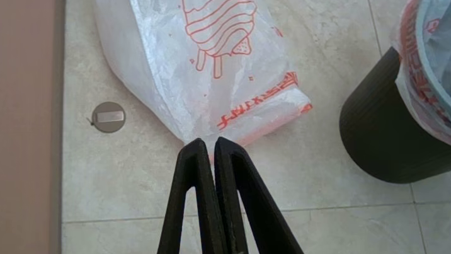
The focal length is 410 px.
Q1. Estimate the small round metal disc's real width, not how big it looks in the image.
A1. Maybe 58 millimetres.

